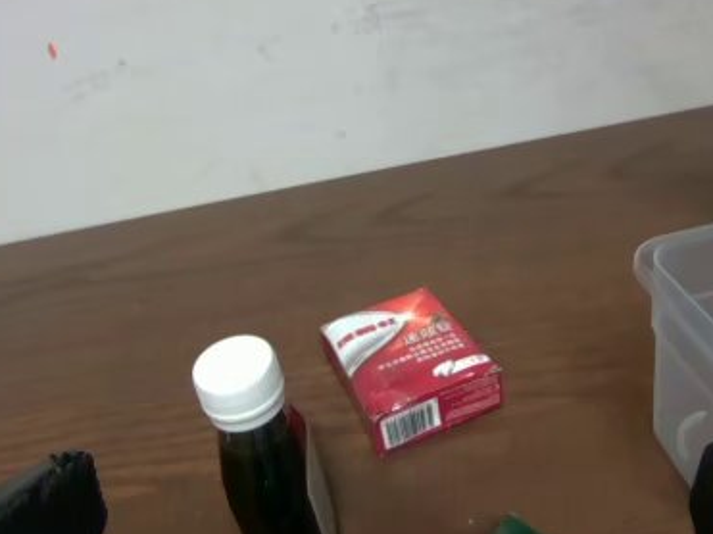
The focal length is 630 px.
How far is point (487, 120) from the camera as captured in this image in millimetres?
599

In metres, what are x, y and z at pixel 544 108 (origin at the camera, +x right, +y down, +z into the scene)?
(0.183, -0.154, 0.597)

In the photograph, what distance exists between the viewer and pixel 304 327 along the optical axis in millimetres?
422

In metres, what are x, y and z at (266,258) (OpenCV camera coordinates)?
(-0.073, -0.007, 0.510)

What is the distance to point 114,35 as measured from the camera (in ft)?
1.76

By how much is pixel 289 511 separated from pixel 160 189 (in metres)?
0.44

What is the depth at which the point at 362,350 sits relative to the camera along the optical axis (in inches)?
13.25

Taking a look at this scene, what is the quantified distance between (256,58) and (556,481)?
43.0cm

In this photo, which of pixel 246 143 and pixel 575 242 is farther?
pixel 246 143

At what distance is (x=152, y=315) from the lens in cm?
46.7

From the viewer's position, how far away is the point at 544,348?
0.36 metres

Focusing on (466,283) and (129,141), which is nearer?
(466,283)

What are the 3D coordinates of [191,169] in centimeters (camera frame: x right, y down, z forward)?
(-15.8, -9.3, 60.3)

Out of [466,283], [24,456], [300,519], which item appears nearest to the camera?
[300,519]

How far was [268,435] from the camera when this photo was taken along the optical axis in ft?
0.75

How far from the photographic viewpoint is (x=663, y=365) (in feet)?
0.87

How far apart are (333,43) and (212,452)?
371 millimetres

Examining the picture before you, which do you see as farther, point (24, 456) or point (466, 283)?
point (466, 283)

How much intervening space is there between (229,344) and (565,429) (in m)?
0.18

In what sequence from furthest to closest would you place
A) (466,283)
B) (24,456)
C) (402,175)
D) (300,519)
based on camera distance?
(402,175) > (466,283) > (24,456) > (300,519)

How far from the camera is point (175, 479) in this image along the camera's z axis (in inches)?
12.94

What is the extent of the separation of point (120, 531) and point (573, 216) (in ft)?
1.23

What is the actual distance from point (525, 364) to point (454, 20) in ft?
1.11
